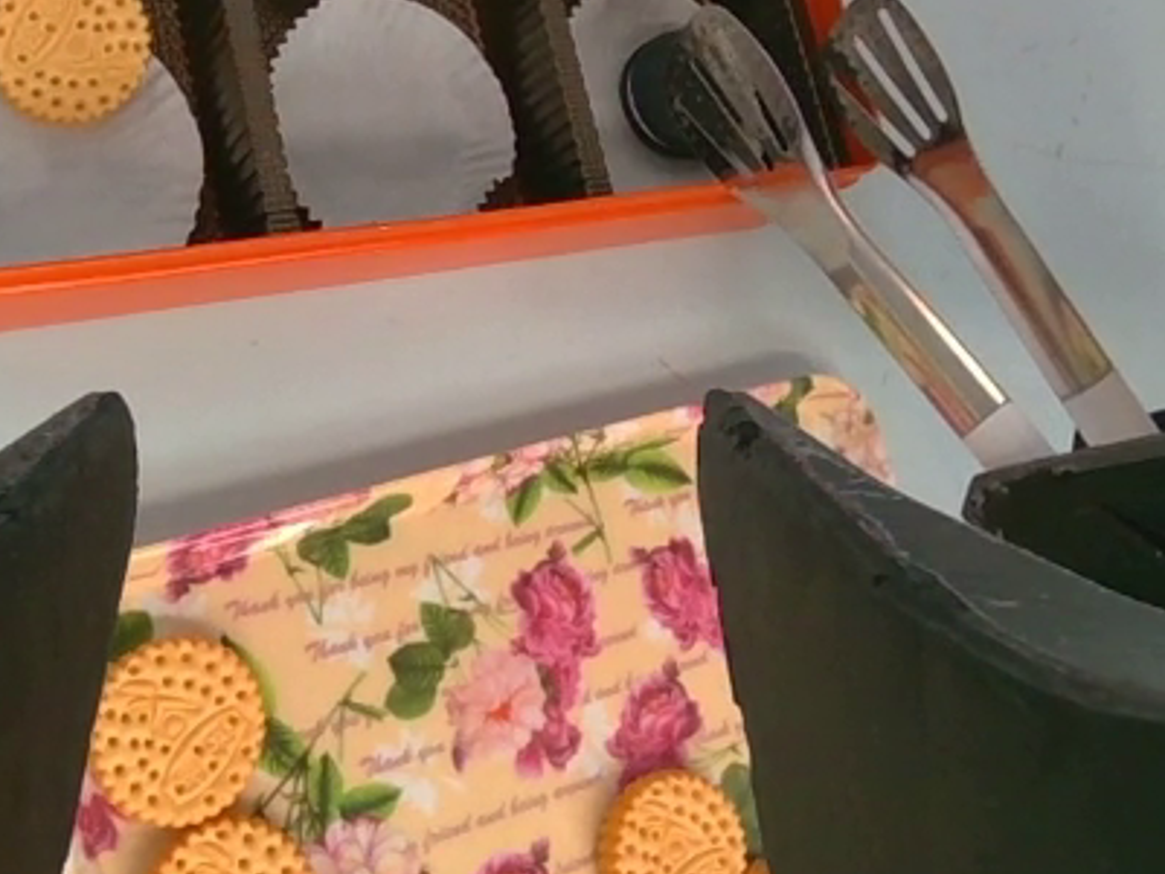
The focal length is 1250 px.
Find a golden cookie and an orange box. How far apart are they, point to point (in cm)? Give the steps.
Golden cookie: pixel (178, 715), depth ≈ 32.9 cm
Orange box: pixel (254, 259), depth ≈ 32.8 cm
Gap across the image ≈ 12.2 cm
Depth gap = 32.9 - 32.8 = 0.1 cm
Distance = √(gap across the image² + depth gap²) = √(12.2² + 0.1²) = 12.2 cm
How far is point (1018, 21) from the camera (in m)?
0.552
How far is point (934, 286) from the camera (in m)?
0.492
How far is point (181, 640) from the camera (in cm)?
33.6
